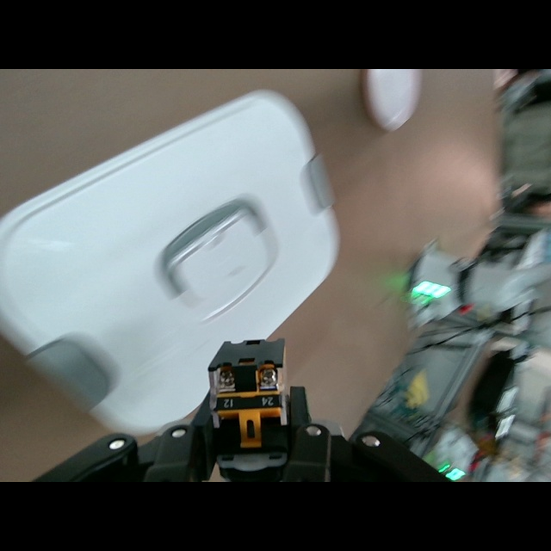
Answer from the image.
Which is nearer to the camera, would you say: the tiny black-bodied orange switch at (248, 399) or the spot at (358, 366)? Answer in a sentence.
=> The tiny black-bodied orange switch at (248, 399) is nearer.
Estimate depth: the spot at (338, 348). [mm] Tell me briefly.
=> 777 mm or so.
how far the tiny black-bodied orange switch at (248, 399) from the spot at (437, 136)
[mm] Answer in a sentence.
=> It comes to 1035 mm.
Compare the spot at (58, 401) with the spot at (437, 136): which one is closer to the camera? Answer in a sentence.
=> The spot at (58, 401) is in front.
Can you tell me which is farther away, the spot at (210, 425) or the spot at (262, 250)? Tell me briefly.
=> Looks like the spot at (262, 250).
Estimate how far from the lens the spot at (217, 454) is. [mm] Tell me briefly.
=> About 131 mm from the camera.
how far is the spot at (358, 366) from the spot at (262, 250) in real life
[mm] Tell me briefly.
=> Around 587 mm, point to point.
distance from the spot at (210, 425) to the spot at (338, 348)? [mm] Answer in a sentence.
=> That's roughly 675 mm.
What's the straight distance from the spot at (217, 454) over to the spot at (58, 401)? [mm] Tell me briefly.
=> About 363 mm.
